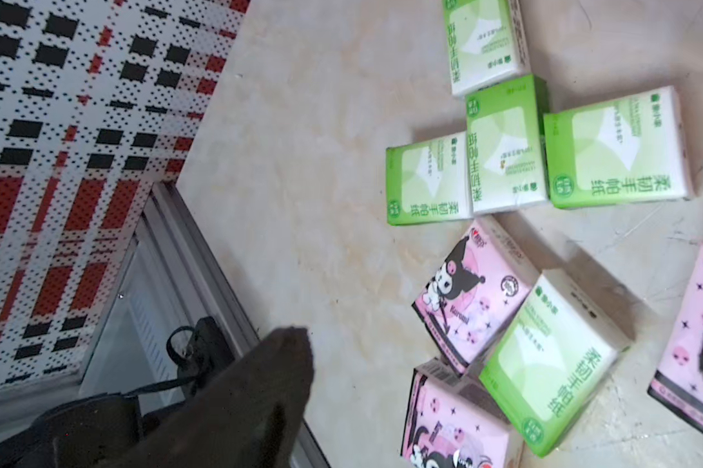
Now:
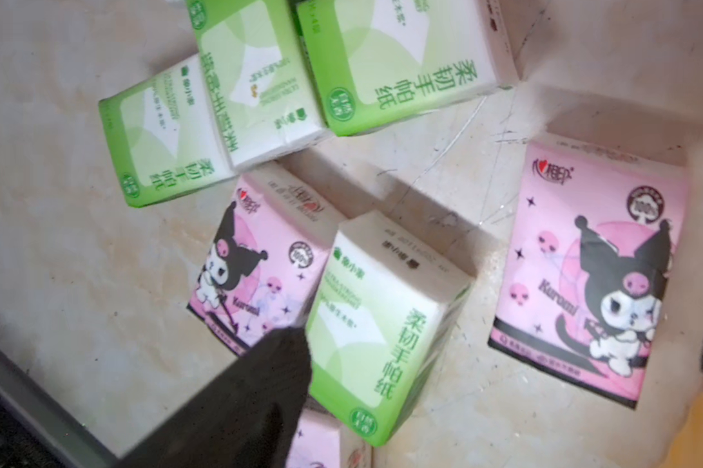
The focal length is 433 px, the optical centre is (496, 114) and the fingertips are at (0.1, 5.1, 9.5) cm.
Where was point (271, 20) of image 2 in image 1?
[525, 121]
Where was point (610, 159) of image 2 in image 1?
out of view
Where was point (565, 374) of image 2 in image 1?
out of view
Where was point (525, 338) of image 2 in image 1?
[681, 393]
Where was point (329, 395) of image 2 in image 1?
[510, 402]
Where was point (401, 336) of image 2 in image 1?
[578, 367]
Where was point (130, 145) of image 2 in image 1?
[402, 181]
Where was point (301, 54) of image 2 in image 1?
[541, 147]
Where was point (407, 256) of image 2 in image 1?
[588, 307]
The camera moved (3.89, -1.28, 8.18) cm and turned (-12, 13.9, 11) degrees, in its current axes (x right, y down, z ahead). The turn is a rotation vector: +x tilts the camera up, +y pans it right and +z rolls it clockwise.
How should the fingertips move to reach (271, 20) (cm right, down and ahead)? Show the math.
Same point in image 1: (525, 121)
Lens distortion: small
Corrected for the turn = (525, 121) rotated by (12, -13.9, -11) degrees = (411, 33)
Disparity in x = 411 - 271 = 140 px
Pixels from centre = 411 - 496 = -85 px
Depth = (focal length × move right - pixels from centre × move ahead) / disparity = (433 × 3.89 - (-85) × 8.18) / 140 = (1684.37 - (-695.3)) / 140 = 2379.67 / 140 = 17.0 cm
Right of the camera ≈ -8.9 cm
Down from the camera ≈ -3.4 cm
From the fingertips = (right, down, depth) - fingertips = (-8.9, -3.4, 17.0) - (0.1, 5.1, 9.5) = (-9.0, -8.5, 7.5) cm
If I closed now, would that point be between the fingertips? no
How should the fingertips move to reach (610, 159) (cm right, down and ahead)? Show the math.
Same point in image 1: out of view, so can't triangulate
Depth by eye ≈ 14.1 cm
Right of the camera = (x - centre x) × depth / focal length = (610 - 496) × 14.1 / 433 = 3.7 cm
Down from the camera = (y - centre y) × depth / focal length = (159 - 114) × 14.1 / 433 = 1.5 cm
From the fingertips = (right, down, depth) - fingertips = (3.7, 1.5, 14.1) - (0.1, 5.1, 9.5) = (3.6, -3.6, 4.6) cm
If I closed now, would that point be between the fingertips? no
